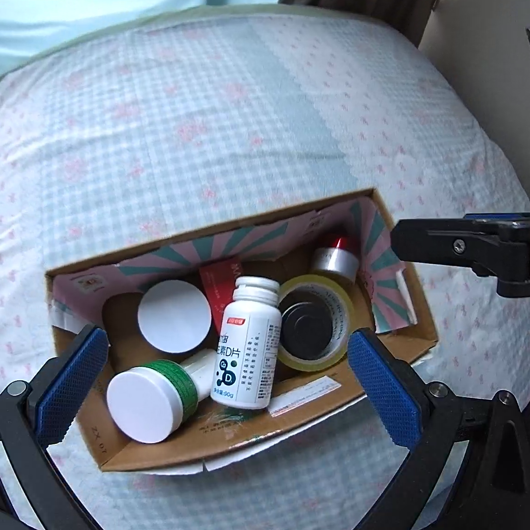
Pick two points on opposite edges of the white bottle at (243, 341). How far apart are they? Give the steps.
True size ≈ 4.7 cm
Edge pixels: (219, 338), (277, 347)
Size in pixels = sqrt((277 - 219)^2 + (347 - 338)^2) = 59 px
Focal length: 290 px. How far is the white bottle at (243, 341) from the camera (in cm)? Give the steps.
Depth = focal length * true size / size in pixels = 290 * 4.7 / 59 = 23.1 cm
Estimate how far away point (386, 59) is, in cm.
47.0
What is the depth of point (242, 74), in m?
0.411
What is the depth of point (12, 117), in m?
0.371
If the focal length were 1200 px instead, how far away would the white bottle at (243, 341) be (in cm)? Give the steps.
Depth = focal length * true size / size in pixels = 1200 * 4.7 / 59 = 95.6 cm
